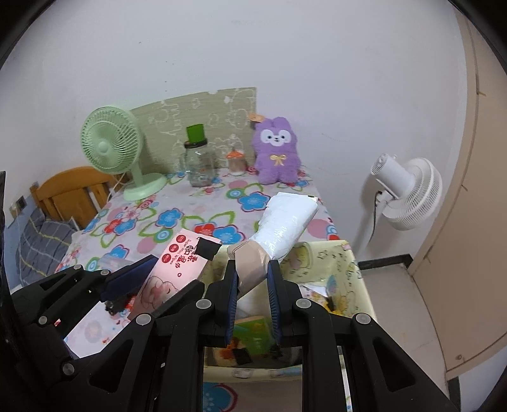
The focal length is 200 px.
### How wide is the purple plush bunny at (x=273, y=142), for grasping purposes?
Around 11.9 cm.

